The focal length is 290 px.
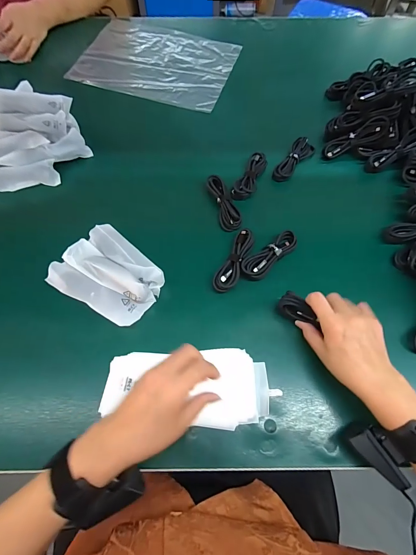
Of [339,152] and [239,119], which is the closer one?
[339,152]

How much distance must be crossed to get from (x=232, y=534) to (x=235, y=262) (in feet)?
1.031

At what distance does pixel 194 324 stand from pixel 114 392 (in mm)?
168

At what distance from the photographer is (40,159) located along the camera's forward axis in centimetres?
51.0

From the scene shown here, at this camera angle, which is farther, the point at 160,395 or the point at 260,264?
the point at 260,264

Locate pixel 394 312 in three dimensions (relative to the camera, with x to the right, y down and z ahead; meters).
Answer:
(0.305, 0.057, 0.474)

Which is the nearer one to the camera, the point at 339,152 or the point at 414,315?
the point at 414,315

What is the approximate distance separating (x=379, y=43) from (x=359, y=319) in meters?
2.184

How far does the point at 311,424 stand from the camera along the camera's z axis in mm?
369

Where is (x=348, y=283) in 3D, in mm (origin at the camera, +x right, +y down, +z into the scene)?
(248, 11, 514)

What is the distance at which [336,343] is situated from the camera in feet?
1.136

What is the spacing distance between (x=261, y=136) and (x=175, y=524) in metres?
0.651

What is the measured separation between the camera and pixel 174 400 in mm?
291

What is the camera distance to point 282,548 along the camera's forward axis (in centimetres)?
24.1

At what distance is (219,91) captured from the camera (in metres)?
0.646

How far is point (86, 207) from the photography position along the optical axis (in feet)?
1.838

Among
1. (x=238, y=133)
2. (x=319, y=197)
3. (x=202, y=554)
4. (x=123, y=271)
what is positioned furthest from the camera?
(x=238, y=133)

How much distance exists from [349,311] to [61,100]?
0.623 meters

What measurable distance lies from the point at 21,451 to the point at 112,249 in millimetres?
285

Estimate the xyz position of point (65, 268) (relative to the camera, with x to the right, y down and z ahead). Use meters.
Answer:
(-0.208, -0.013, 0.425)

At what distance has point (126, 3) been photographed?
1784 millimetres

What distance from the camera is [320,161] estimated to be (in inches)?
22.64

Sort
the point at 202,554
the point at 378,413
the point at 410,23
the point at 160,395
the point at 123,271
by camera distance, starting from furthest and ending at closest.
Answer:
the point at 410,23 → the point at 123,271 → the point at 378,413 → the point at 160,395 → the point at 202,554
